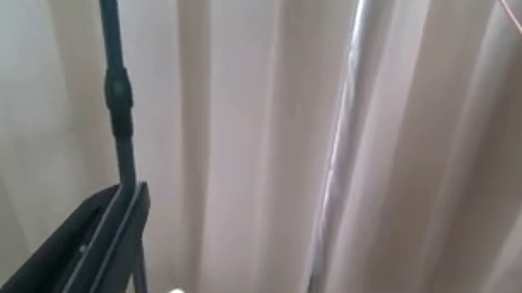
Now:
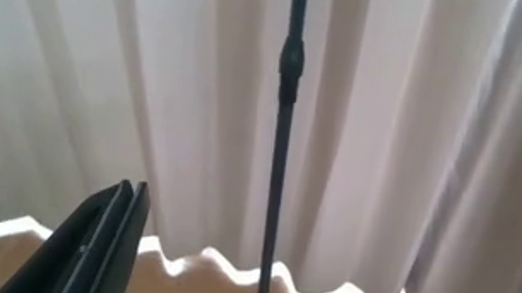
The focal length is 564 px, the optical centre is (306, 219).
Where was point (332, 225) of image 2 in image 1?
[220, 248]
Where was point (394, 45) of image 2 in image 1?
[247, 59]
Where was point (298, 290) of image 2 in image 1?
out of view
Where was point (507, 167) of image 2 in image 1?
[386, 170]
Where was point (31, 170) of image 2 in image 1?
out of view
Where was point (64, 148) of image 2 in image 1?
out of view
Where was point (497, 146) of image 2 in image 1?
[371, 151]
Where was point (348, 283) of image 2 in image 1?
out of view
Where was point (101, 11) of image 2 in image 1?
out of view
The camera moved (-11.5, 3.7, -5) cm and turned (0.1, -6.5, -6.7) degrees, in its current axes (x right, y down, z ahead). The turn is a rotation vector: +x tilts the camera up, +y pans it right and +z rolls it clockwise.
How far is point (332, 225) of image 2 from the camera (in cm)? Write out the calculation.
Same point in image 1: (220, 248)
Lens distortion: small
With the camera's turn undone = (220, 248) rotated by (-0.1, 6.5, 6.7) degrees = (282, 242)
Disparity in x = 282 - 332 = -50 px
Pixels from centre = 282 - 306 = -24 px
Depth = (focal length * move right - pixels from centre * move ahead) / disparity = (564 * (-11.5) - (-24) * (-5)) / (-50) = (-6486 - 120) / (-50) = -6606 / (-50) = 132.1 cm
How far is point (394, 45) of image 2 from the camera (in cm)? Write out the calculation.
Same point in image 1: (247, 59)
Lens distortion: small
With the camera's turn undone = (247, 59) rotated by (-0.1, 6.5, 6.7) degrees = (330, 59)
Disparity in x = 330 - 394 = -64 px
Pixels from centre = 330 - 306 = 24 px
Depth = (focal length * move right - pixels from centre * move ahead) / disparity = (564 * (-11.5) - 24 * (-5)) / (-64) = (-6486 - (-120)) / (-64) = -6366 / (-64) = 99.5 cm
